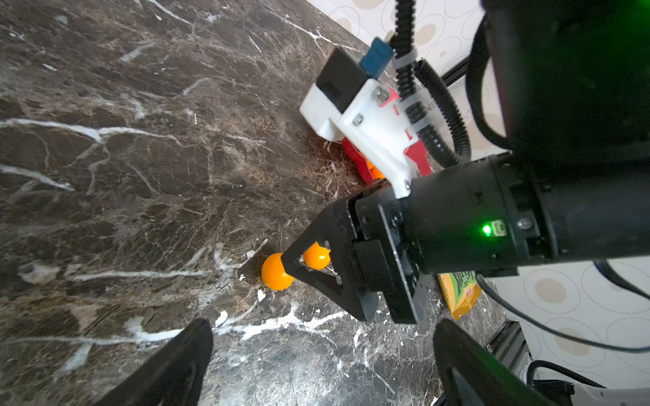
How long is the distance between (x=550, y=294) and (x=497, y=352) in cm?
24.7

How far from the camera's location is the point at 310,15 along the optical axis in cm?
46.2

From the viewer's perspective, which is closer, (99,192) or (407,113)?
(407,113)

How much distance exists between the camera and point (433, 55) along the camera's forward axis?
0.70 m

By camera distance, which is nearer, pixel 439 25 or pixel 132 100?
pixel 132 100

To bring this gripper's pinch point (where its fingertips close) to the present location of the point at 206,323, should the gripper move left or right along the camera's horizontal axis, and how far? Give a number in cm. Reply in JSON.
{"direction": "left", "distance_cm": 4.7}

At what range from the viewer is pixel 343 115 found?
0.14m

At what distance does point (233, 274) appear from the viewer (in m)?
0.21

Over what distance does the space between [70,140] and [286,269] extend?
0.19 m

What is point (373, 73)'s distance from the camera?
138 millimetres

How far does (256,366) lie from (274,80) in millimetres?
334

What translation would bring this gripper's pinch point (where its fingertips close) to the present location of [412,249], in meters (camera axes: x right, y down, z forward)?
(0.051, -0.026, 0.033)

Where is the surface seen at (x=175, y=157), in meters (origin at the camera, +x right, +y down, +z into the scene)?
(-0.139, -0.040, 0.217)

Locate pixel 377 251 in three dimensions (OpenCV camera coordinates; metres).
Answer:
(0.028, 0.023, 0.114)

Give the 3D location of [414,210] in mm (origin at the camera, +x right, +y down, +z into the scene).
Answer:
(51, 4, 125)

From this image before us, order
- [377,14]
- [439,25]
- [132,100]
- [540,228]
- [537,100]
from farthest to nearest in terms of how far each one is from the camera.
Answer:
[439,25] > [377,14] > [132,100] > [540,228] > [537,100]

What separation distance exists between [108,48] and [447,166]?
1.003 feet

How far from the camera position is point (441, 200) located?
0.12 metres

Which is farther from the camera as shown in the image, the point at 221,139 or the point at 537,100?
the point at 221,139

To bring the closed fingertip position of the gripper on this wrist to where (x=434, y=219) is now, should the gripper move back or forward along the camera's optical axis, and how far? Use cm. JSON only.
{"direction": "forward", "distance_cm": 2.4}

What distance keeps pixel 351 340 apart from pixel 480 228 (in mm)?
223

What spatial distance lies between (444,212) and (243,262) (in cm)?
18.4

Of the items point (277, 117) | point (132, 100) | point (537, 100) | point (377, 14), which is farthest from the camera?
point (377, 14)

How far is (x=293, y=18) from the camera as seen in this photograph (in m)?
0.42

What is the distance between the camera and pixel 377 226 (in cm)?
11.0

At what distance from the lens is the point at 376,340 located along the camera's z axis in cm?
29.8

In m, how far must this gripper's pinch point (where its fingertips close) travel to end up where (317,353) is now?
0.18
